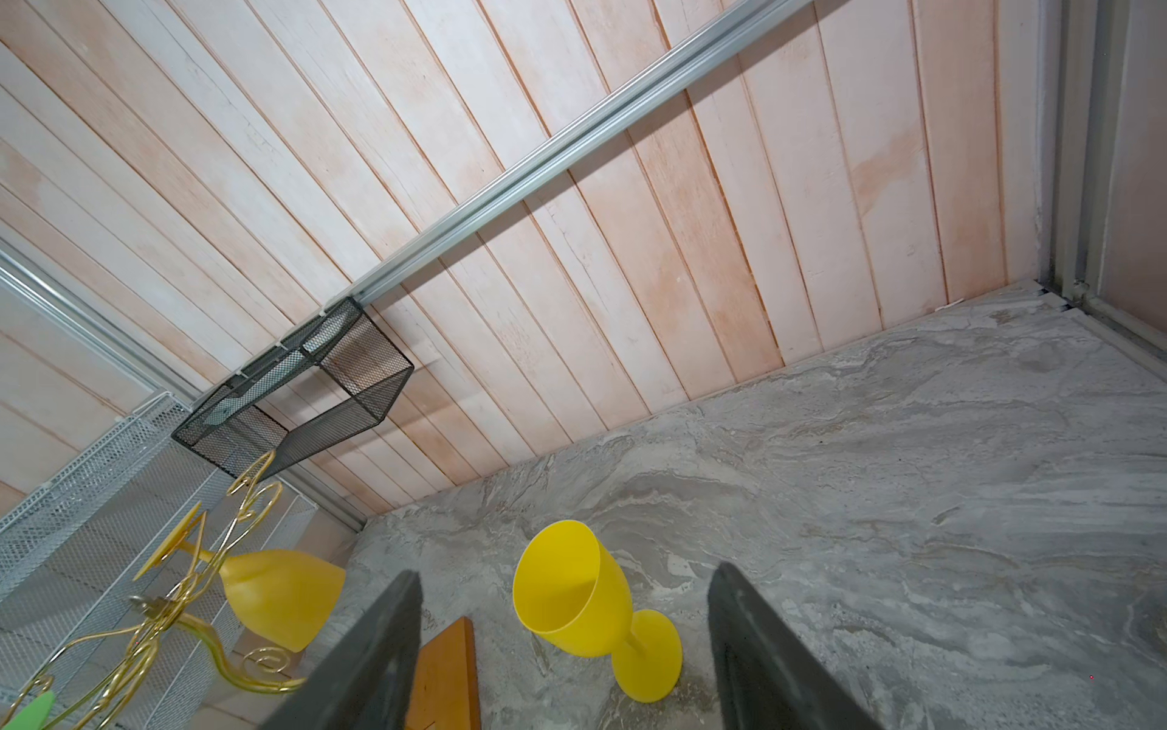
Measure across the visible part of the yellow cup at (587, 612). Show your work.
Actual size: about 18.8 cm
Opposite edges: (528, 545), (662, 697)
Size in the image = sqrt((662 - 528)^2 + (697 - 545)^2) = 203 px
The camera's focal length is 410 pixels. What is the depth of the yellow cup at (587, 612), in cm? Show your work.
Distance = focal length * actual size / size in the image = 410 * 18.8 / 203 = 38.0 cm
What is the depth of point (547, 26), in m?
0.40
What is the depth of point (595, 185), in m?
0.48
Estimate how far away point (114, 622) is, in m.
0.55
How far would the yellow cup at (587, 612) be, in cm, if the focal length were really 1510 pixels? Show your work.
Distance = focal length * actual size / size in the image = 1510 * 18.8 / 203 = 139.8 cm
